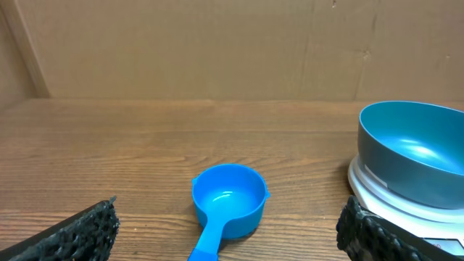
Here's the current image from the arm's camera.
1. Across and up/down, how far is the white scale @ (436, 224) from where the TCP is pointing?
22.1 cm to the right / 13.0 cm down
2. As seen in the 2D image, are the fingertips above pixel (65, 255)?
Yes
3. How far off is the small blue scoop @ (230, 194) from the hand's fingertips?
22.7 cm
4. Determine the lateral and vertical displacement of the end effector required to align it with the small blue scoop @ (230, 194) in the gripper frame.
0.2 cm to the left / 14.3 cm down
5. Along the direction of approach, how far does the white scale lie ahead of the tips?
11.3 cm
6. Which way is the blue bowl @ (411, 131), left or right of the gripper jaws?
Right
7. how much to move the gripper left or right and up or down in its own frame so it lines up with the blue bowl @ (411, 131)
26.7 cm to the right / 8.2 cm down
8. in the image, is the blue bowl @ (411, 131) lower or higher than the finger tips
Higher
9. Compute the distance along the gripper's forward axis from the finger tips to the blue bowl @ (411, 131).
24.2 cm
